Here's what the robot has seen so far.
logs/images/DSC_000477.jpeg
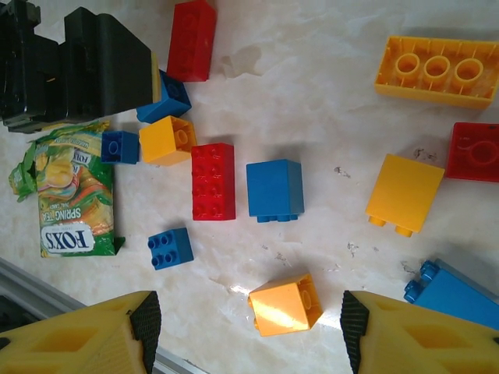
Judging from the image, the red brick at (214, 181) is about 0.063 m long.
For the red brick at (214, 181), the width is 0.036 m.
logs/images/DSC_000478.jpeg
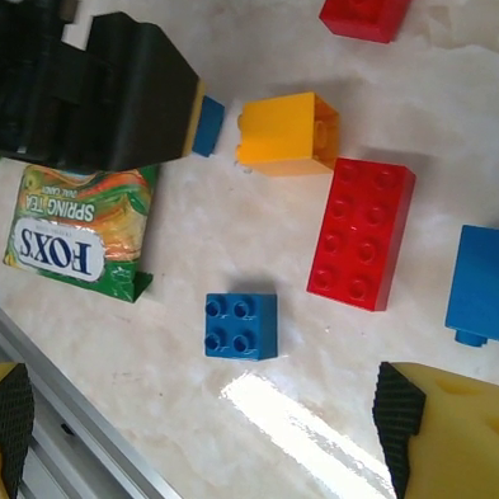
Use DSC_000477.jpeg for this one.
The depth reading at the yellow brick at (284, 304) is 0.207 m.
